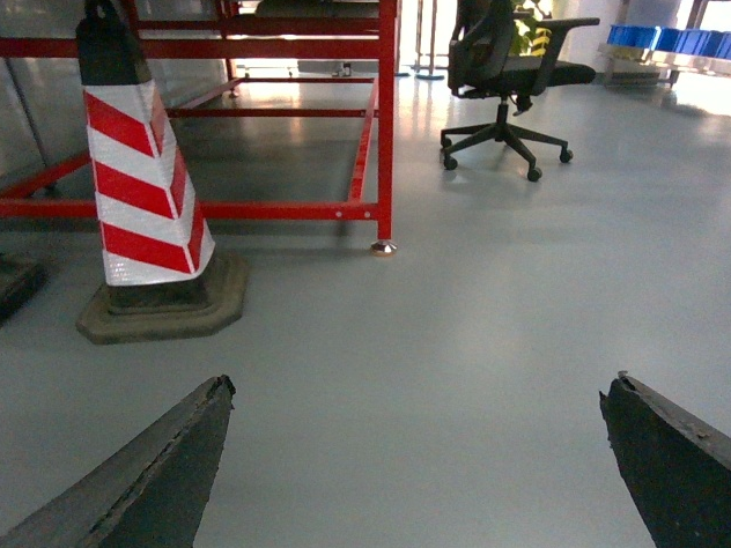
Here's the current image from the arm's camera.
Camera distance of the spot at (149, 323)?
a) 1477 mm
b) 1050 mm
b
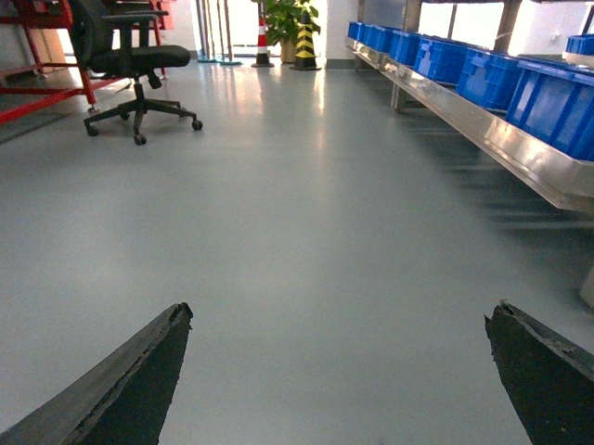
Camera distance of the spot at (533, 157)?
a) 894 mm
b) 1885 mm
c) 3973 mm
a
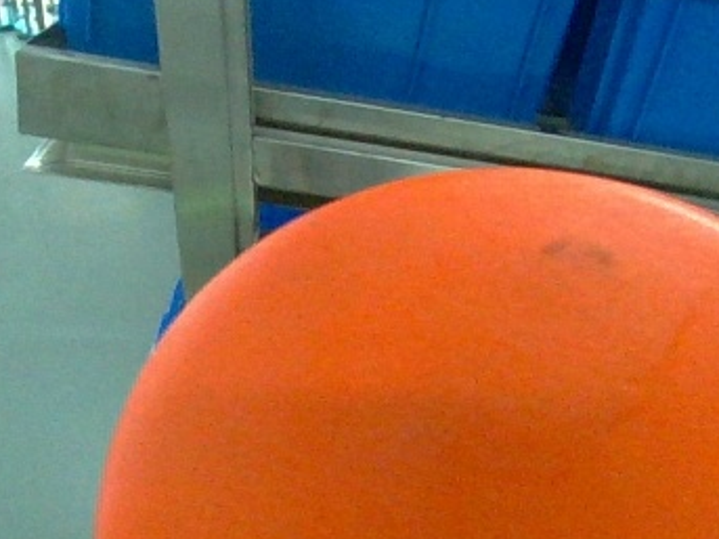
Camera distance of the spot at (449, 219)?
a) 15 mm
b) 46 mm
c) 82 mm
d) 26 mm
c
